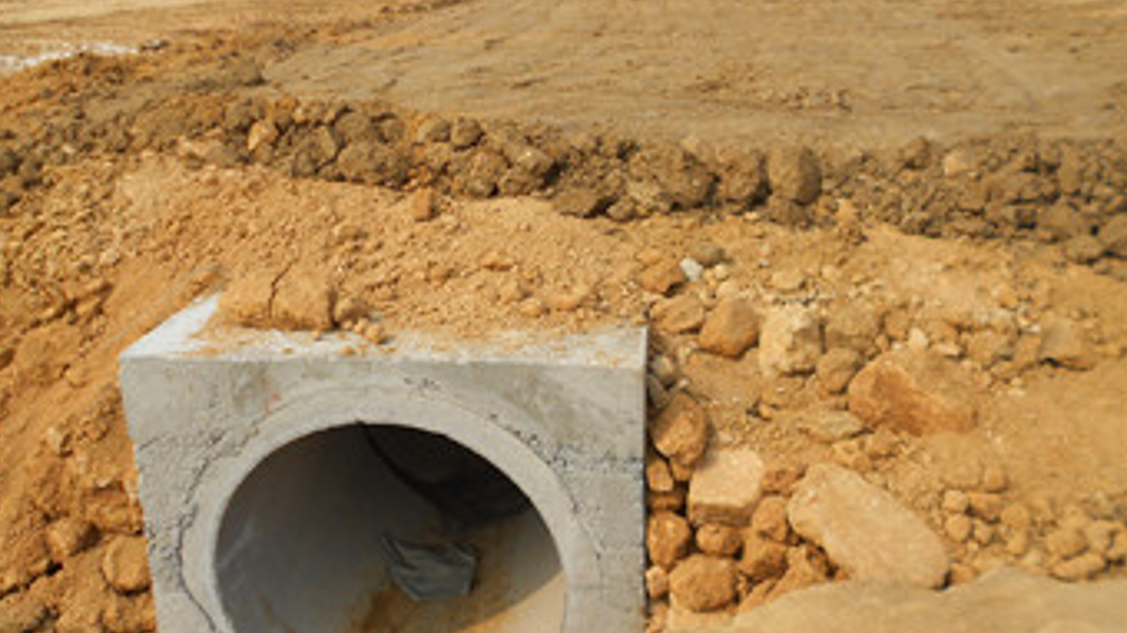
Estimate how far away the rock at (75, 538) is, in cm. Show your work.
Opposite edges: (53, 560), (96, 530)
True span ≈ 17.9 cm
Apparent span = √((96 - 53)² + (560 - 530)²) = 52 px
Focal length ≈ 1000 px
Depth = focal length · true span / apparent span = 1000 · 17.9 / 52 = 344.2 cm
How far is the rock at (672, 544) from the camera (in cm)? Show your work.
Opposite edges: (669, 511), (669, 569)
True span ≈ 18.6 cm
Apparent span = 569 - 511 = 58 px
Depth = focal length · true span / apparent span = 1000 · 18.6 / 58 = 320.7 cm
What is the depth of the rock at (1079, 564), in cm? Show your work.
Opposite edges: (1055, 576), (1106, 559)
True span ≈ 17.4 cm
Apparent span = √((1106 - 1055)² + (576 - 559)²) = 54 px
Depth = focal length · true span / apparent span = 1000 · 17.4 / 54 = 322.2 cm
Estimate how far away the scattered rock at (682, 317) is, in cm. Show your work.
Opposite edges: (651, 314), (706, 314)
True span ≈ 19.4 cm
Apparent span = 706 - 651 = 55 px
Depth = focal length · true span / apparent span = 1000 · 19.4 / 55 = 352.7 cm
